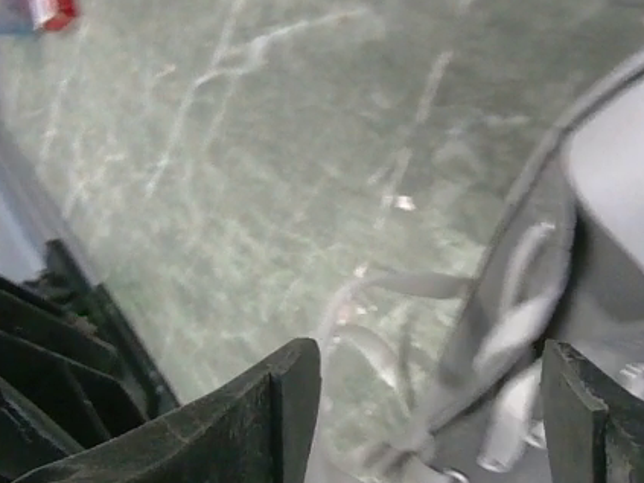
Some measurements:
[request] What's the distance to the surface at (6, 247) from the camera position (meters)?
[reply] It's 0.758 m away.
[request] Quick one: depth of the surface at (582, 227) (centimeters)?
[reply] Looks like 15.6 cm.
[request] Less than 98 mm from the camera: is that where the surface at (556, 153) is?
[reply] No.
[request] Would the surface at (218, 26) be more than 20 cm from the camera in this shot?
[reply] Yes.
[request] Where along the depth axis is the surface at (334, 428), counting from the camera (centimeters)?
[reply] 33.9 cm from the camera.
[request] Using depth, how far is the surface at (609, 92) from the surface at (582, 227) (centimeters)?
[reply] Best guess: 3.5 cm.
